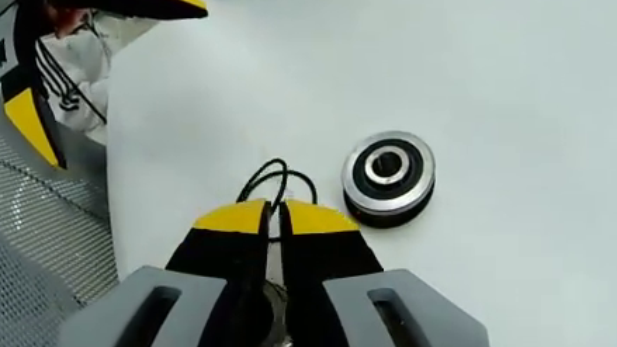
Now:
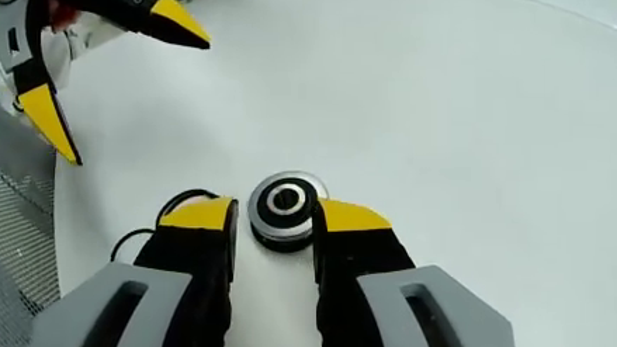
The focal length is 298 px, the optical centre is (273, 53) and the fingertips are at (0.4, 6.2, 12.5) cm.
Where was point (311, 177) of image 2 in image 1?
[412, 138]
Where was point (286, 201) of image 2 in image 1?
[386, 167]
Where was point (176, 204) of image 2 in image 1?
[251, 188]
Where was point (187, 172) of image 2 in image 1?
[254, 152]
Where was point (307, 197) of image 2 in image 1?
[410, 159]
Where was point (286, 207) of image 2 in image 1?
[387, 174]
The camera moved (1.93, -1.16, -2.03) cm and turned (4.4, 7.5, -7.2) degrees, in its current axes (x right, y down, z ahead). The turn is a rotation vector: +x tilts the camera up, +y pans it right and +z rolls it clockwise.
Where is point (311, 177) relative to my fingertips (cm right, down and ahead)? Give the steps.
Same point in image 1: (412, 138)
Lens distortion: too large to triangulate
Estimated depth ≈ 14.7 cm
Right of the camera ≈ 2.0 cm
Down from the camera ≈ 6.5 cm
From the fingertips = (right, down, depth) - fingertips = (2.0, 6.5, 14.7) - (0.4, 6.2, 12.5) = (1.6, 0.3, 2.2) cm
Between the fingers? no
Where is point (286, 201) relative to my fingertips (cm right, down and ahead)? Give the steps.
Same point in image 1: (386, 167)
Lens distortion: too large to triangulate
Estimated depth ≈ 13.7 cm
Right of the camera ≈ 0.6 cm
Down from the camera ≈ 7.4 cm
From the fingertips = (right, down, depth) - fingertips = (0.6, 7.4, 13.7) - (0.4, 6.2, 12.5) = (0.2, 1.2, 1.2) cm
Between the fingers? maybe
